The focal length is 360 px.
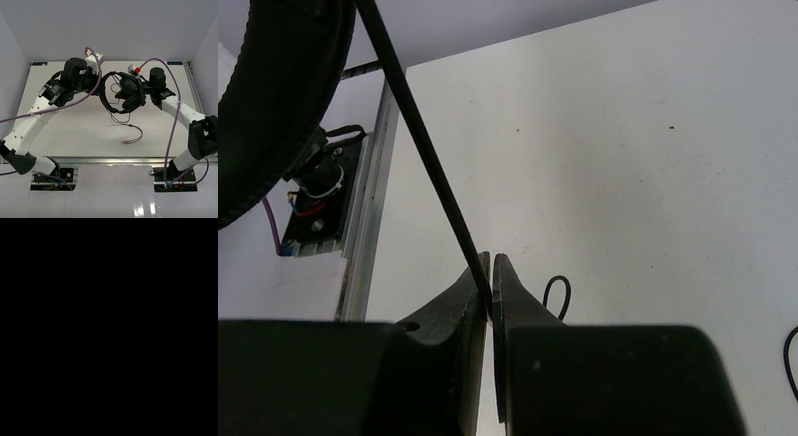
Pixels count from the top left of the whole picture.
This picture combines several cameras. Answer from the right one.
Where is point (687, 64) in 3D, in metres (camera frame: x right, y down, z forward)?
(0.266, -0.229, 0.527)

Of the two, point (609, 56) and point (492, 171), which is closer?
point (492, 171)

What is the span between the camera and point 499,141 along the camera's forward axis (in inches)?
20.94

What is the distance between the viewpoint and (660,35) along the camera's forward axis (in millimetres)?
577

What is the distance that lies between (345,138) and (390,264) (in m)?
0.29

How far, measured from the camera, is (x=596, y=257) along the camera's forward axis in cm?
39.5

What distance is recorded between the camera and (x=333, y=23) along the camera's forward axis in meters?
0.11

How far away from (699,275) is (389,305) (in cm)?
34.4

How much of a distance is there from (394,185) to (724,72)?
0.50 meters

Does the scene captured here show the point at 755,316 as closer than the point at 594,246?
Yes

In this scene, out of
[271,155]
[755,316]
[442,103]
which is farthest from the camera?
[442,103]

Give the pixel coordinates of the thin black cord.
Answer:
(430, 155)

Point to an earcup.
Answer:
(272, 101)

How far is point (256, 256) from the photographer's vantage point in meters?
0.52

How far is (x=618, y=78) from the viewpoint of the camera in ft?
1.79

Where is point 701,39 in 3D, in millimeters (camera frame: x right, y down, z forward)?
(300, -277, 549)

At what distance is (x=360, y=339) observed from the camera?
0.108 feet

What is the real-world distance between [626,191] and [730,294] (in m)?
0.16

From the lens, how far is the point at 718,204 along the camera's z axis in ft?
1.29
